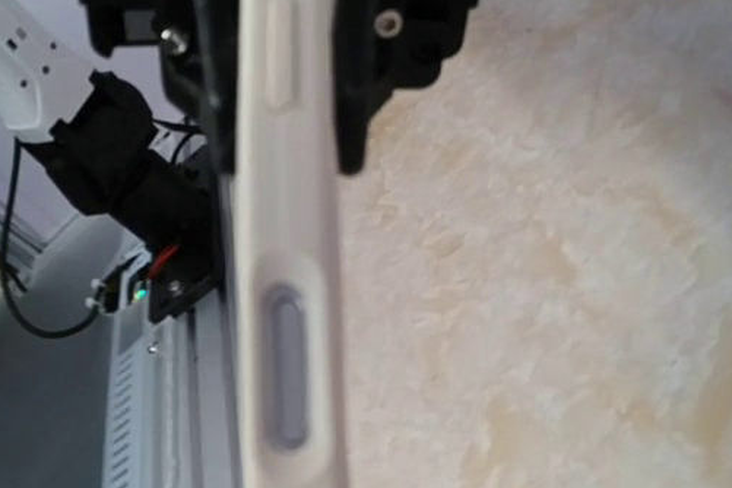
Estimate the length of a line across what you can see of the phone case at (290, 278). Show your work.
Physical span ~ 1.2 cm
Endpoints: (236, 281), (340, 277)
Span in pixels = sqrt((340 - 236)**2 + (281 - 277)**2) = 104 px
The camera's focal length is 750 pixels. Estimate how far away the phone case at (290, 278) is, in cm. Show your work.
Depth = focal length * physical span / span in pixels = 750 * 1.2 / 104 = 8.7 cm
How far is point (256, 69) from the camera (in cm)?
9.1
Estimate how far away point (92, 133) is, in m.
0.503
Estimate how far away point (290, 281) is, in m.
0.085
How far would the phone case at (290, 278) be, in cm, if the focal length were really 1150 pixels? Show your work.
Depth = focal length * physical span / span in pixels = 1150 * 1.2 / 104 = 13.3 cm
